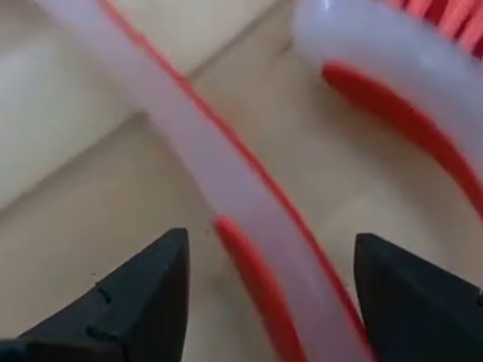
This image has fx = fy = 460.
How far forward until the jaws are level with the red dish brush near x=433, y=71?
1.3 cm

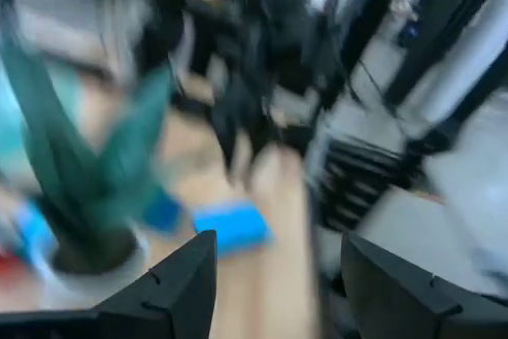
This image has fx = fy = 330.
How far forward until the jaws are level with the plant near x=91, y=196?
14.6 cm

